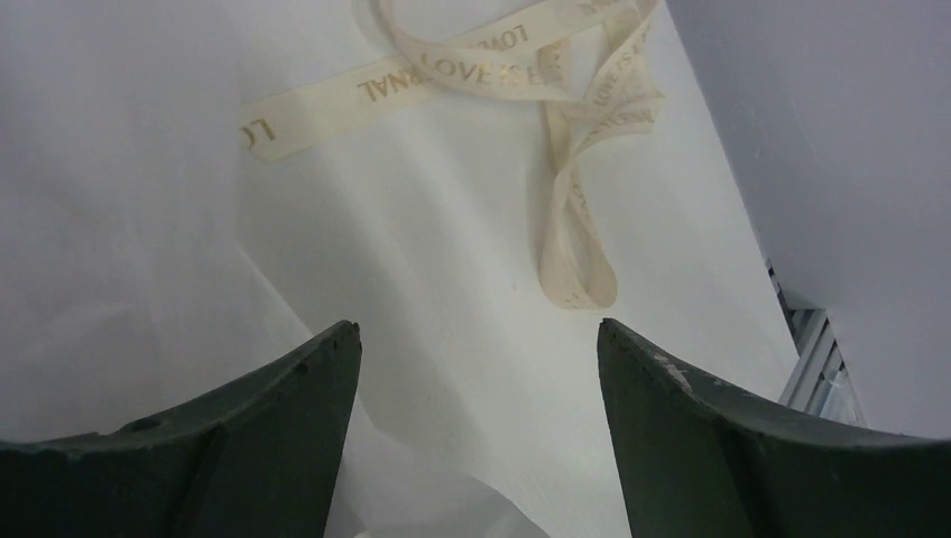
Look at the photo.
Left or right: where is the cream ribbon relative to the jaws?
right
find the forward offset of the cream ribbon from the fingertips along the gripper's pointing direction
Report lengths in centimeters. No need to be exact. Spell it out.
fourteen centimetres
